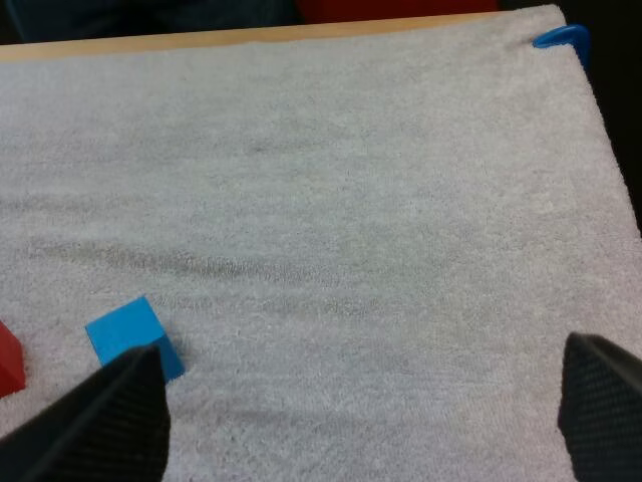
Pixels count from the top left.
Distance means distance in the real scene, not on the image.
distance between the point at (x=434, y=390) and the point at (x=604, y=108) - 0.775 metres
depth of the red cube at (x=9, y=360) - 0.380 metres
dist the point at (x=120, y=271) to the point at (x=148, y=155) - 0.142 metres
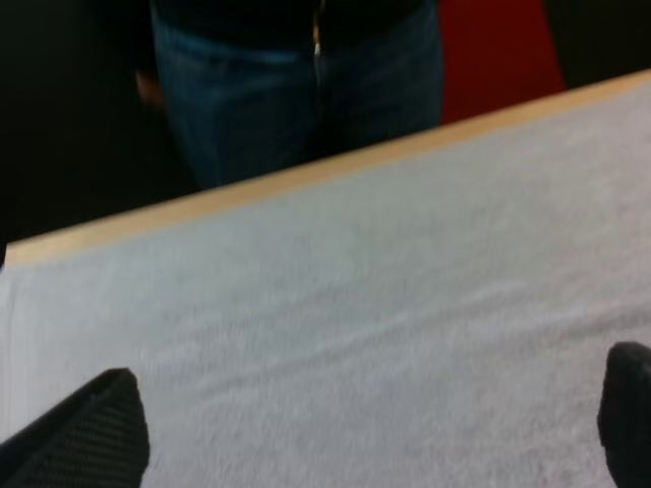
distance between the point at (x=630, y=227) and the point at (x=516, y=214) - 0.088 metres
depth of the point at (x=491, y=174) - 0.587 metres
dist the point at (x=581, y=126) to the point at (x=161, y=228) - 0.431 metres
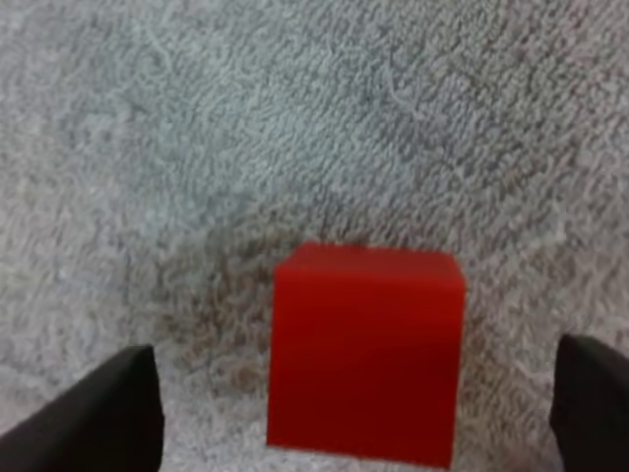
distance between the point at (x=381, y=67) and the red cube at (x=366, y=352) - 0.069 metres
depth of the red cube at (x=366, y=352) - 0.122 metres
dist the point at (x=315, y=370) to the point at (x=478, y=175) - 0.064 metres
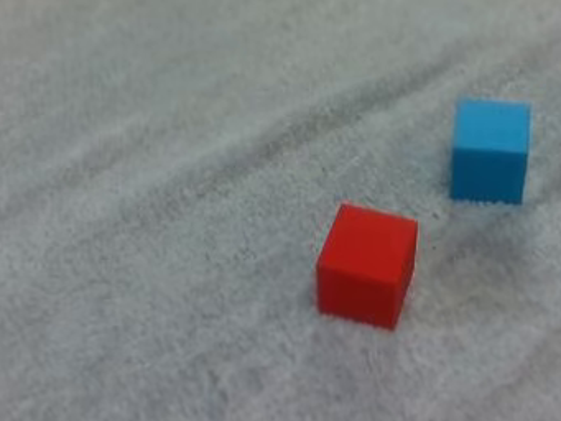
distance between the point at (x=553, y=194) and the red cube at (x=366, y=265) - 0.123 metres
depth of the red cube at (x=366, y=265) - 0.453 metres
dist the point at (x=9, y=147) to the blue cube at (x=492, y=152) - 0.274 metres
